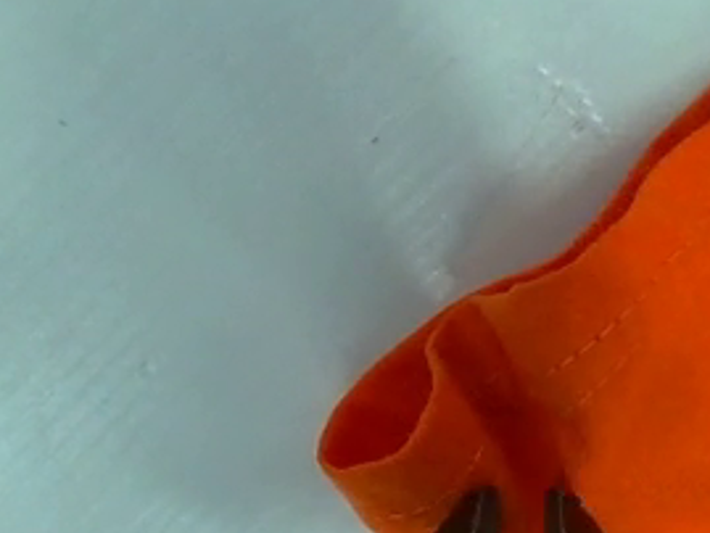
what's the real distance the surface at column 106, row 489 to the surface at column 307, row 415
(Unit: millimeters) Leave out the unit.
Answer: 30
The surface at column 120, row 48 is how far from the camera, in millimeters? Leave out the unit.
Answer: 145
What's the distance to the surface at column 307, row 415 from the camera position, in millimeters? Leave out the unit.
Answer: 154
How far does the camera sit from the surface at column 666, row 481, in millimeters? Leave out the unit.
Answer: 156
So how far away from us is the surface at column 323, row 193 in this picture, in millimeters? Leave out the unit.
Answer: 149
